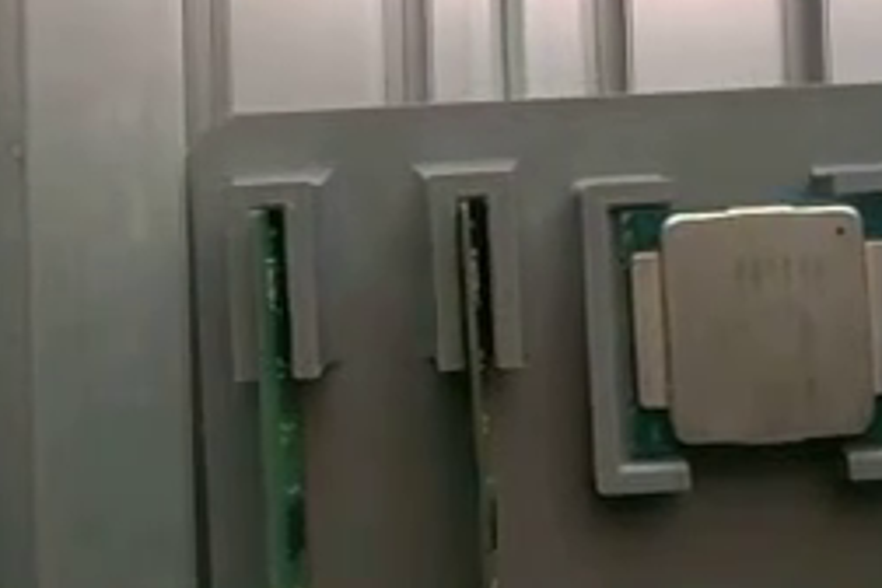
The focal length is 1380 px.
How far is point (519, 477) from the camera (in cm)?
26.5
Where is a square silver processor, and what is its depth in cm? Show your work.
Location: (768, 299)
Edge pixels: (761, 207), (775, 441)
Apparent size = √((775 − 761)² + (441 − 207)²) = 234 px
Real size ≈ 4.3 cm
Depth = focal length × real size ÷ apparent size = 1380 × 4.3 ÷ 234 = 25.4 cm
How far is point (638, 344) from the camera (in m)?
0.26
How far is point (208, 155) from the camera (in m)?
0.27
